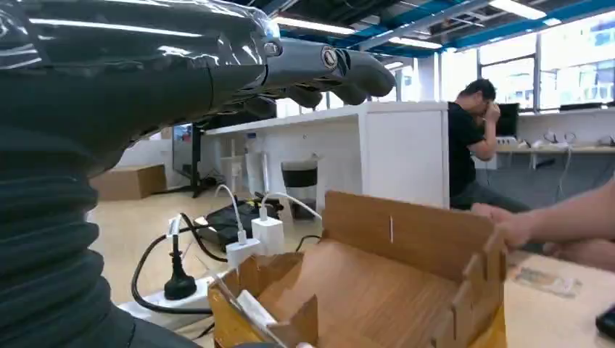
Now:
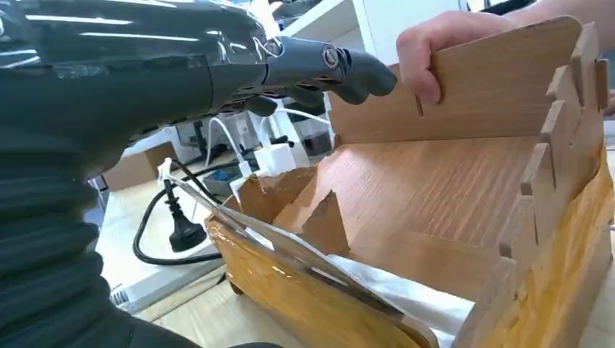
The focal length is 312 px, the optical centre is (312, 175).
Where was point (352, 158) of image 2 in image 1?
[333, 254]
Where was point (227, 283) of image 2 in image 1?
[210, 338]
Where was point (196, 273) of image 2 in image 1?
[183, 322]
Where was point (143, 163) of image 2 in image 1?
[134, 183]
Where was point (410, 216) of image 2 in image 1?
[366, 323]
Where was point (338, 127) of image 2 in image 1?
[327, 223]
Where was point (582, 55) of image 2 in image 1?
[488, 250]
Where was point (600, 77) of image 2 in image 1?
[502, 262]
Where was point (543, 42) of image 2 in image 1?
[473, 226]
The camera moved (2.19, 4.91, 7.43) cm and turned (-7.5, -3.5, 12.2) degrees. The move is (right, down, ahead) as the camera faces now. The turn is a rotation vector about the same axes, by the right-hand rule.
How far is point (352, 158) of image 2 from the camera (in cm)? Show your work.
In image 1: (333, 254)
Lens distortion: small
With the camera's turn undone = (333, 254) rotated by (7.5, 3.5, -12.2) degrees = (363, 204)
Disparity in y = 204 - 158 = 46 px
Pixels from centre = 204 - 175 = 29 px
Depth = (focal length × move down - pixels from centre × move ahead) / disparity = (312 × 4.91 - 29 × 7.43) / 46 = (1531.92 - 215.47) / 46 = 1316.45 / 46 = 28.6 cm
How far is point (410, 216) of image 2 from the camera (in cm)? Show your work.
In image 1: (366, 323)
Lens distortion: small
With the camera's turn undone = (366, 323) rotated by (7.5, 3.5, -12.2) degrees = (408, 262)
Disparity in y = 262 - 216 = 46 px
Pixels from centre = 262 - 175 = 87 px
Depth = (focal length × move down - pixels from centre × move ahead) / disparity = (312 × 4.91 - 87 × 7.43) / 46 = (1531.92 - 646.41) / 46 = 885.51 / 46 = 19.3 cm
